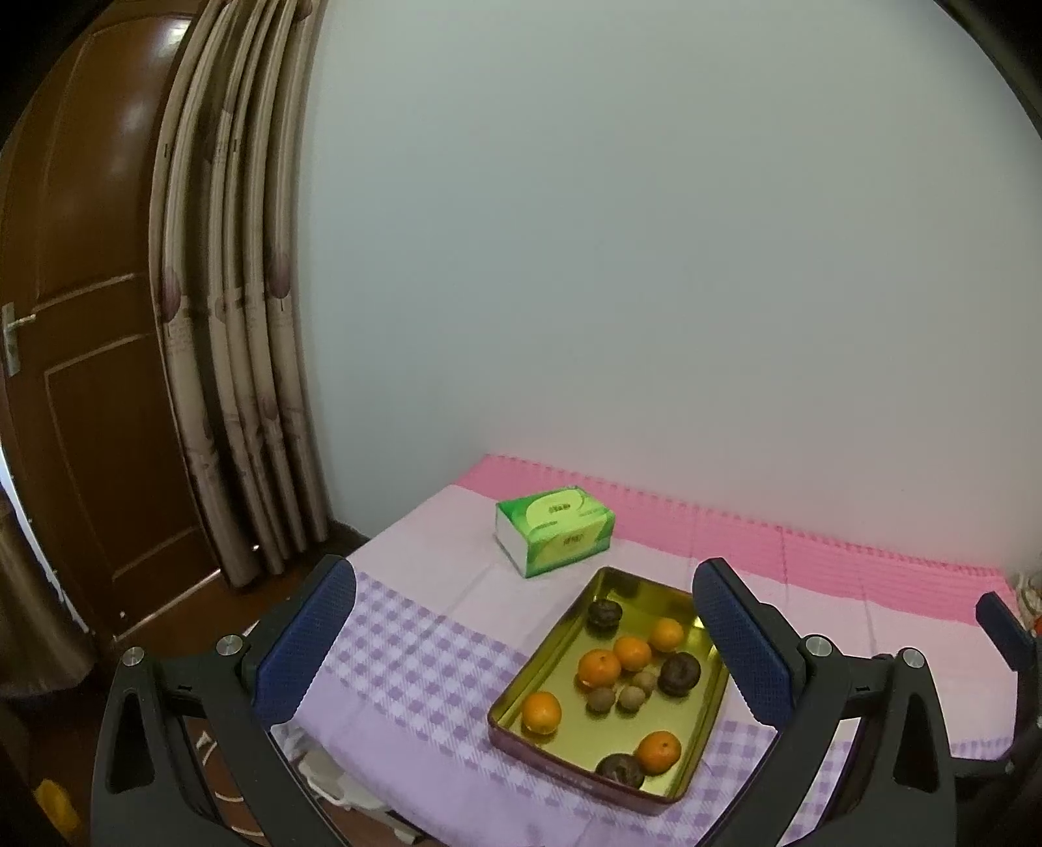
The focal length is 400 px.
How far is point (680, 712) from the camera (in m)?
0.301
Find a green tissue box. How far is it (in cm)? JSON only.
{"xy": [556, 530], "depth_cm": 48.5}
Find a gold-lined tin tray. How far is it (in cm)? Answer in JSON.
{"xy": [706, 729], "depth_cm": 25.6}
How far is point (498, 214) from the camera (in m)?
0.622
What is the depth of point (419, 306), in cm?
76.9
